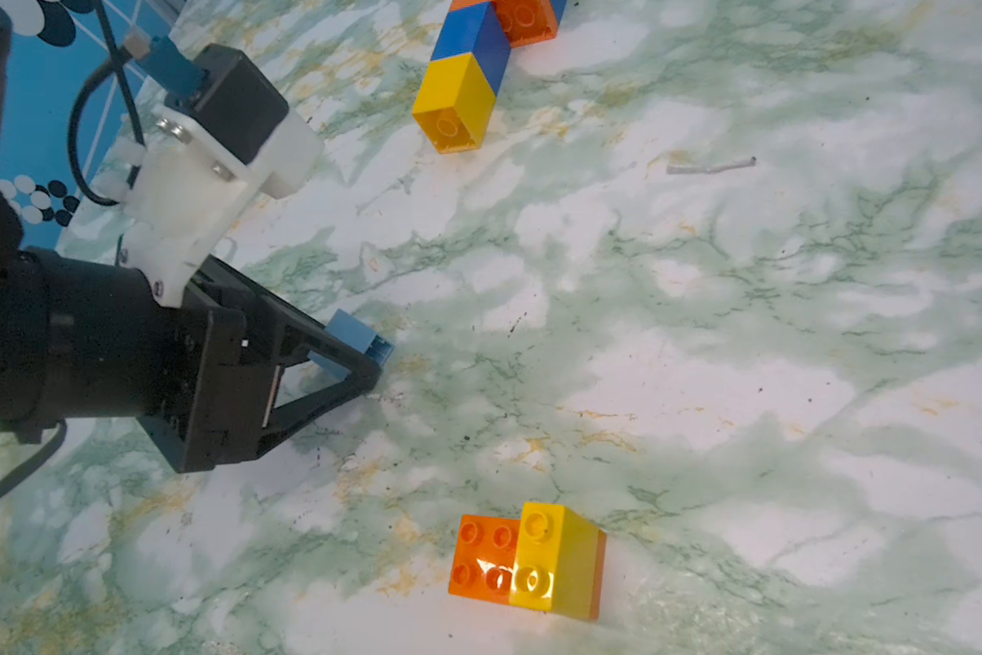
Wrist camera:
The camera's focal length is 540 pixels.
Edge to edge, the yellow brick near (453, 105) spans 43 millimeters.
The distance between the lens and the yellow brick near (453, 105) is 315 millimeters.
